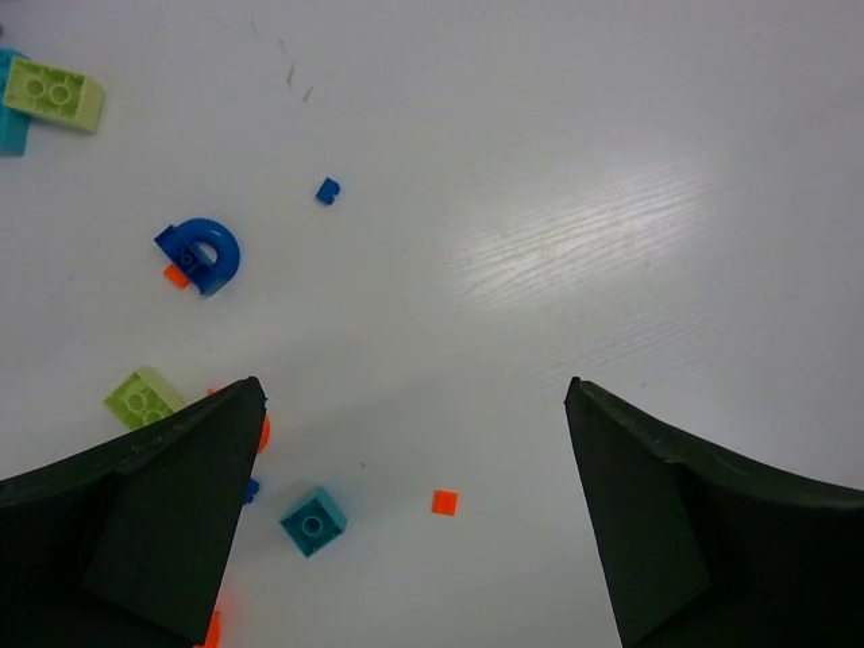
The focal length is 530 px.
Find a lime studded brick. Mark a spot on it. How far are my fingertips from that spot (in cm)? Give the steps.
Where the fingertips would meet: pixel (413, 390), depth ≈ 14.9 cm
Lime studded brick: pixel (58, 95), depth ≈ 34.3 cm
Forward = object depth - fingertip depth = 34.3 - 14.9 = 19.4 cm
Right of the fingertips ≈ -24.1 cm
Down from the fingertips ≈ -16.9 cm
Total distance = sqrt(forward^2 + right^2 + down^2) = sqrt(19.4^2 + (-24.1)^2 + (-16.9)^2) = 35.3 cm
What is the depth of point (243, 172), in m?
0.364
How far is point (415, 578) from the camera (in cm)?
37.5
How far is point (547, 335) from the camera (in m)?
0.375
